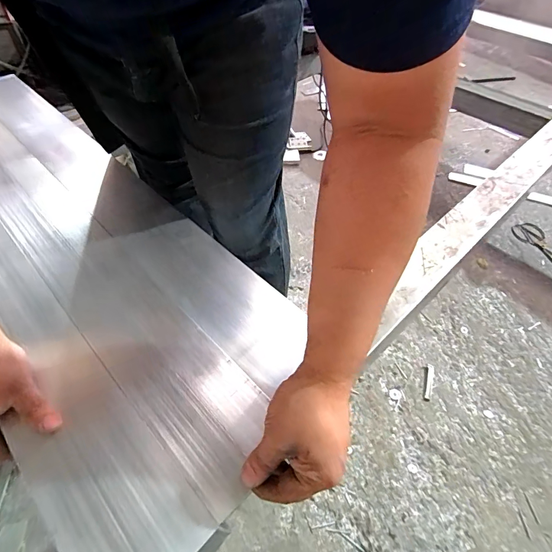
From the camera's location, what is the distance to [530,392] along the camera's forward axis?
35.55 inches

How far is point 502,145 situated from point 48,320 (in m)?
1.889

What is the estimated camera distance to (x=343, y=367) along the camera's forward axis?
285 mm

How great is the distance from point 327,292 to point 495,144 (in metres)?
1.788

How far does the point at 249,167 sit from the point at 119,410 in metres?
0.354

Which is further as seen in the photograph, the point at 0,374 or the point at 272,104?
the point at 272,104

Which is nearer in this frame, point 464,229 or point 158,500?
point 158,500

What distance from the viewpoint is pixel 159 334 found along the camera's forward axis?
1.328ft

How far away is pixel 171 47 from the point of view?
1.229ft

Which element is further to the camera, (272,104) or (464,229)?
(464,229)

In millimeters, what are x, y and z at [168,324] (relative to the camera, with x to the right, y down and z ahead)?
(-125, 55, 411)

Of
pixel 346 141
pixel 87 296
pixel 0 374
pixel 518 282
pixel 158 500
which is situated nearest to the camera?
pixel 346 141

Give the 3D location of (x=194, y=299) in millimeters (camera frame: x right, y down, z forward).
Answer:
(-100, 28, 432)

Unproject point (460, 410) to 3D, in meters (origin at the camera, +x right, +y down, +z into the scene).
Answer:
(0.459, 0.332, 0.876)

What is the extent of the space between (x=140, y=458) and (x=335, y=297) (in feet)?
0.757

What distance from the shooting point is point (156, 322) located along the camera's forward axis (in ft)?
1.359

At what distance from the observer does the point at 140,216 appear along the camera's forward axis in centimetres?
53.8

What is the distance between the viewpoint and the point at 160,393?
1.194 feet

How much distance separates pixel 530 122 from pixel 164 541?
1.361 metres

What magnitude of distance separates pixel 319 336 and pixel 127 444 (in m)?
0.207

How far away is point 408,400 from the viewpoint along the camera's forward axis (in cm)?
89.1

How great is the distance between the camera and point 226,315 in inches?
16.51

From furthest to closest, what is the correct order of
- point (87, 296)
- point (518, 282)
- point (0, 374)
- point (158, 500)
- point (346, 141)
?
point (518, 282) > point (87, 296) > point (0, 374) > point (158, 500) > point (346, 141)
